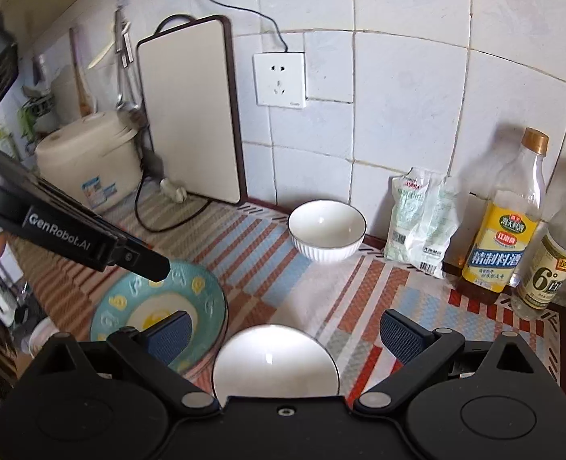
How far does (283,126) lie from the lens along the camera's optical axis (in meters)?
0.485

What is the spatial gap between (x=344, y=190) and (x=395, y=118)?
0.519 ft

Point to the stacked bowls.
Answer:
(276, 364)

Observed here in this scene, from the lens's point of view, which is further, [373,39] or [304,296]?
[304,296]

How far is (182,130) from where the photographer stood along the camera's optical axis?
56.6cm

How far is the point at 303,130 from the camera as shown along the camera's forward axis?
0.468m

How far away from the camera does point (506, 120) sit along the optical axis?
284mm

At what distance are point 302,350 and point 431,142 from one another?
31.5 cm

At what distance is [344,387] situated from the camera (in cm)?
30.6

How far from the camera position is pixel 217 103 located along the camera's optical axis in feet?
1.592

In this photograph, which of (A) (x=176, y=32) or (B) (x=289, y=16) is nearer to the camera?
(B) (x=289, y=16)

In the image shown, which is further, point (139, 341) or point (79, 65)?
point (79, 65)

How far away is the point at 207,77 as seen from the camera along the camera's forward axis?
1.533 feet

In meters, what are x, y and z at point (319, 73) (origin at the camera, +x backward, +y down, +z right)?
(-0.393, -0.228, 0.052)

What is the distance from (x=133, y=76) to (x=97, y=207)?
0.319m

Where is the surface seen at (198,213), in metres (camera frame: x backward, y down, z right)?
(-0.597, -0.034, -0.172)

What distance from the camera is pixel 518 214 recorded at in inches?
11.02

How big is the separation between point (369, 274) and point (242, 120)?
1.133 ft
